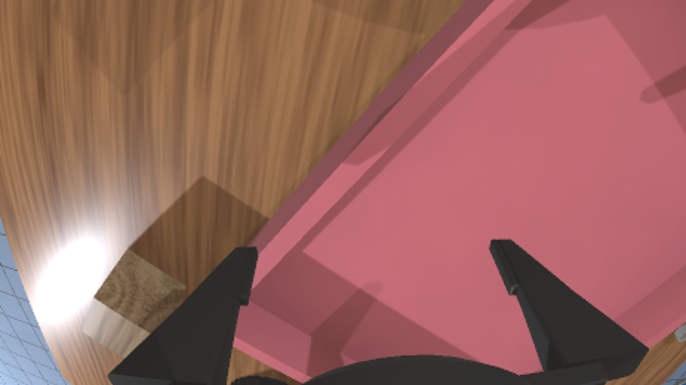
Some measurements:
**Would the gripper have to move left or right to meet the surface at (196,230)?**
Left!

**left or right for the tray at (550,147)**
That's right.

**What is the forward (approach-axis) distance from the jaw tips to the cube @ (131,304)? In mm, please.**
24 mm.

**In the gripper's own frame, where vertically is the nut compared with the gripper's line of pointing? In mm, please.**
Go 89 mm down.

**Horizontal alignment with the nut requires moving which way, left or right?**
Right, as far as I can tell.

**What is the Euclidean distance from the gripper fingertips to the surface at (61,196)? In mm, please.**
160 mm.

